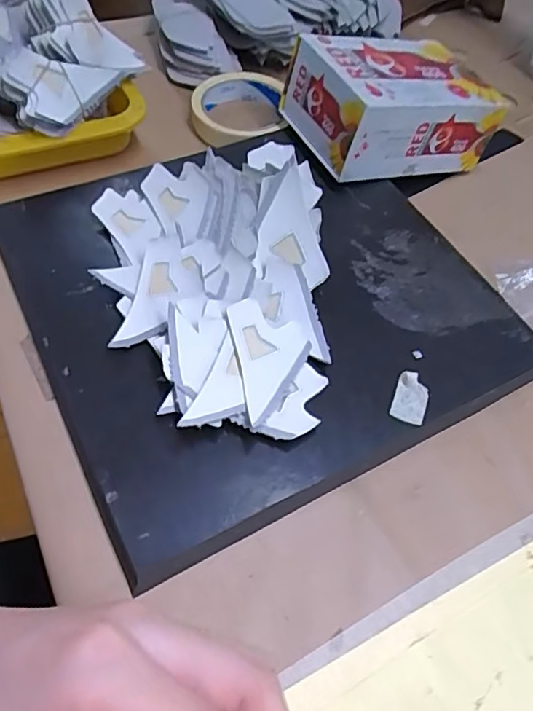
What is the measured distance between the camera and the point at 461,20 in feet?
2.21

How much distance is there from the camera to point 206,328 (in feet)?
1.15

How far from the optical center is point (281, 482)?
1.037 feet

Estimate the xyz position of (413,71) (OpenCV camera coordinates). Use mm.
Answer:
(120, -231, 455)

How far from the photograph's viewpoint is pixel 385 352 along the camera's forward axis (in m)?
0.37

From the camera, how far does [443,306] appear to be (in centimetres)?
39.9

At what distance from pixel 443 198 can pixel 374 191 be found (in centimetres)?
8.4

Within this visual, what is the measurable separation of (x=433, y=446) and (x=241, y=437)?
0.422 ft

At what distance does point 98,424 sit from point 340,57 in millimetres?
333

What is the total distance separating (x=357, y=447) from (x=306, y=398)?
43 millimetres

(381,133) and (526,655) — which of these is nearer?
(526,655)

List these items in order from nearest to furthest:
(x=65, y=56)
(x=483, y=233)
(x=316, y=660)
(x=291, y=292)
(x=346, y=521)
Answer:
(x=316, y=660) < (x=346, y=521) < (x=291, y=292) < (x=65, y=56) < (x=483, y=233)

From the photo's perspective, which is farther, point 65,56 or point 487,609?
point 65,56

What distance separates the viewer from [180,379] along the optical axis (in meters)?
0.33

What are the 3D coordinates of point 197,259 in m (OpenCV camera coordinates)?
(-0.046, -0.064, 0.375)

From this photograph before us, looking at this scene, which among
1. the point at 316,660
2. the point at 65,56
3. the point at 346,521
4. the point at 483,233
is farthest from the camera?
the point at 483,233

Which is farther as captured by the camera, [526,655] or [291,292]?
[291,292]

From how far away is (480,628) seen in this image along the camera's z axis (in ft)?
0.99

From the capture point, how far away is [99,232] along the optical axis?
416mm

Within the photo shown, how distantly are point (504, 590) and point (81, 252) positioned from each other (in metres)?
0.35

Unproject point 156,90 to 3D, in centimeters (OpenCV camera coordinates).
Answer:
(-10.6, -25.5, 53.8)

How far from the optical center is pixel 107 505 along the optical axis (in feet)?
0.99

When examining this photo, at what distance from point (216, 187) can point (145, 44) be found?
333mm
